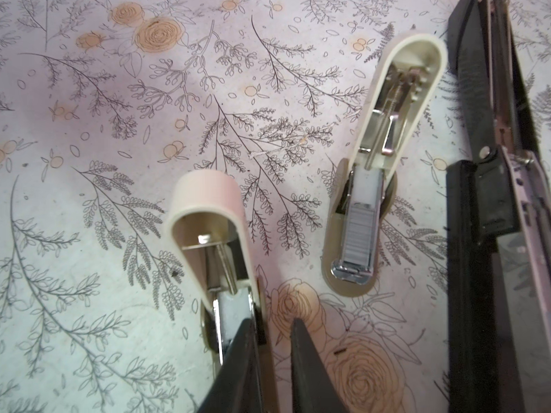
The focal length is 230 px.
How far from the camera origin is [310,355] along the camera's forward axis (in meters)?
0.073

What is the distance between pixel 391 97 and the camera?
10.0 centimetres

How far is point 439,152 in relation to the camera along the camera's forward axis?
0.494 feet

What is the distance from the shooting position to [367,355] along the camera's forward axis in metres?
0.114

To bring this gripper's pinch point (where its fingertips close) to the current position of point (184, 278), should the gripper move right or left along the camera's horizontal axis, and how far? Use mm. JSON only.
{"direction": "left", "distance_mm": 47}

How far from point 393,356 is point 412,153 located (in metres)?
0.111

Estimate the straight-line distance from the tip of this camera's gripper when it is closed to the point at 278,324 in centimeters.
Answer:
2.4

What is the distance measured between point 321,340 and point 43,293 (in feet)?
0.483

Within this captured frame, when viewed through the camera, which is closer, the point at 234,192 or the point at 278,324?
the point at 234,192

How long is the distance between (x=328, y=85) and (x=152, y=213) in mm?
145

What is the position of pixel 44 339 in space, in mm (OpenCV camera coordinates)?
(-115, 62, 116)

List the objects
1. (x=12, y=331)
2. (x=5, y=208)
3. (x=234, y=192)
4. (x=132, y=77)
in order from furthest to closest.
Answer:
(x=132, y=77)
(x=5, y=208)
(x=12, y=331)
(x=234, y=192)

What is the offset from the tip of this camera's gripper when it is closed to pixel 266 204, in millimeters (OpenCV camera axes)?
(-3, -49, 43)

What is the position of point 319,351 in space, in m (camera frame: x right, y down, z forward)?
(0.021, 0.066, 0.114)

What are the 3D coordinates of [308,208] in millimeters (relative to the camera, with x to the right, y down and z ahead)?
(20, 1, 138)

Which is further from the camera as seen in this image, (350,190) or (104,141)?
(104,141)

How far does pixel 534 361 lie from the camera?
3.51 inches

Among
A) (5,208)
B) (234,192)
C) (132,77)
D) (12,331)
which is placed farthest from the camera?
(132,77)

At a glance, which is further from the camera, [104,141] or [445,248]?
[104,141]

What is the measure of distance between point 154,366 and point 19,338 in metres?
0.071

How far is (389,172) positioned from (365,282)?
5.2cm

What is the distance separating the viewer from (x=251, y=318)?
0.324 ft

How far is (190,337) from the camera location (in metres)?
0.116

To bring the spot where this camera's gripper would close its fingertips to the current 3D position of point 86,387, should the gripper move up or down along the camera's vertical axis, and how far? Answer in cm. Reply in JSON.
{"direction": "down", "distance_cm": 3.1}

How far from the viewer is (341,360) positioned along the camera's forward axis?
0.371 feet

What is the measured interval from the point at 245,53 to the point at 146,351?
0.639 feet

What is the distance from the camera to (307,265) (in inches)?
5.02
